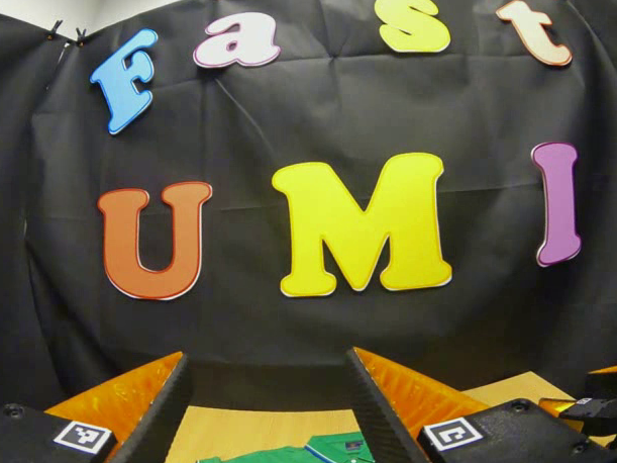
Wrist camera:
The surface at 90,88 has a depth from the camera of 29.3 in.
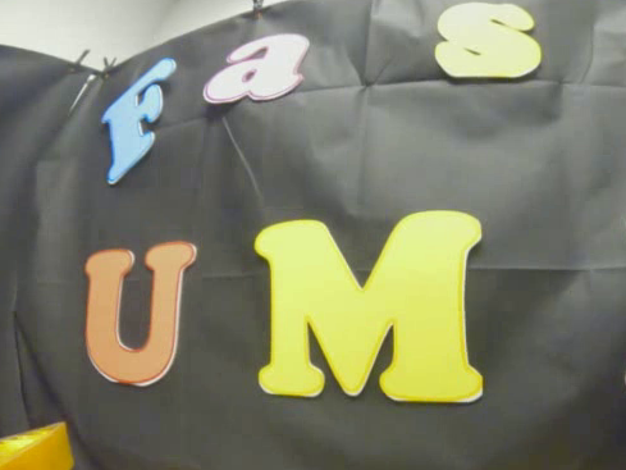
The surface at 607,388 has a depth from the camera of 16.2 in.
